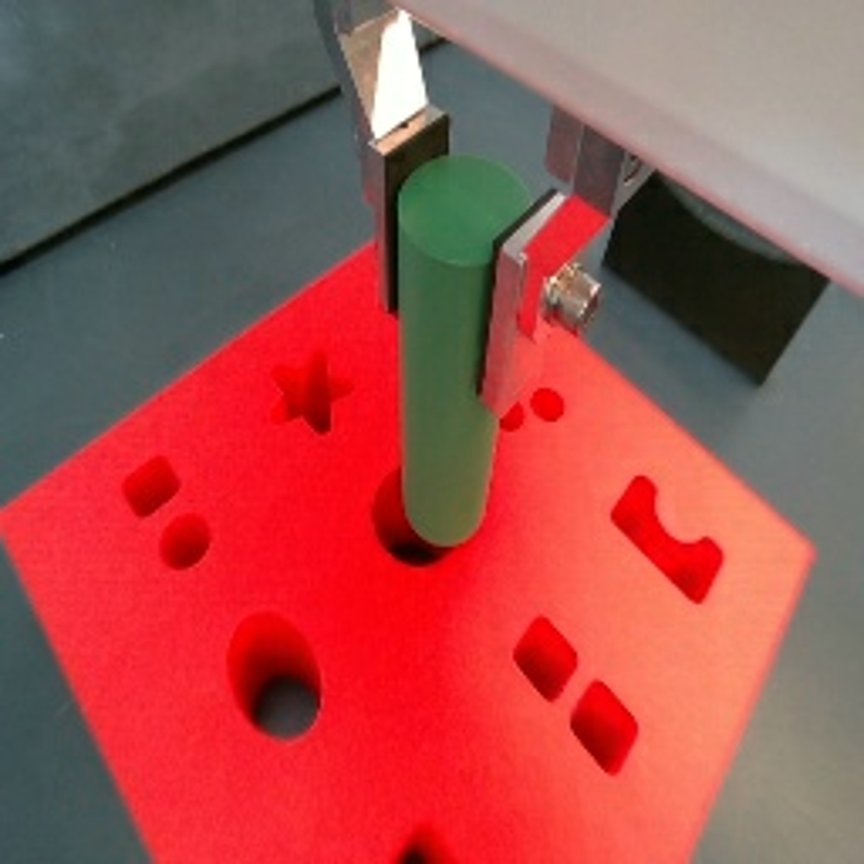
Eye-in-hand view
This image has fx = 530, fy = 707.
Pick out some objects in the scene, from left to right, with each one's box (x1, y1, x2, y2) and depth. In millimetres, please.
1. red board with holes: [3, 250, 810, 864], 202 mm
2. black block: [604, 176, 827, 381], 312 mm

